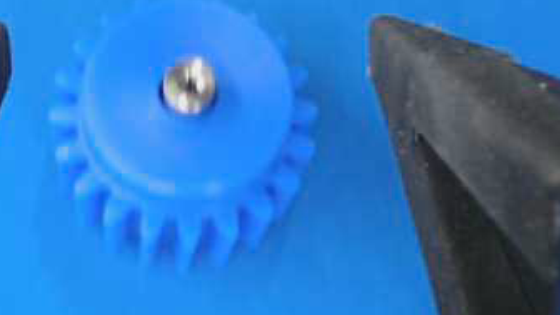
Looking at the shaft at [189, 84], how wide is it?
12 mm
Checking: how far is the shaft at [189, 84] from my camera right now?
242 mm
